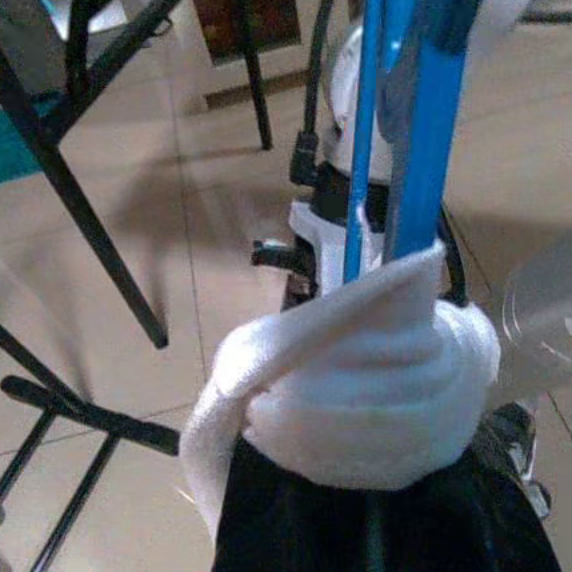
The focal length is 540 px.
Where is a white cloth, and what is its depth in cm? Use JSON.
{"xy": [356, 388], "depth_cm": 5.9}
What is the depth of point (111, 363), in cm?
100.4
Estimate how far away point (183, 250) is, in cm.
112.9
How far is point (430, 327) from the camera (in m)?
0.060
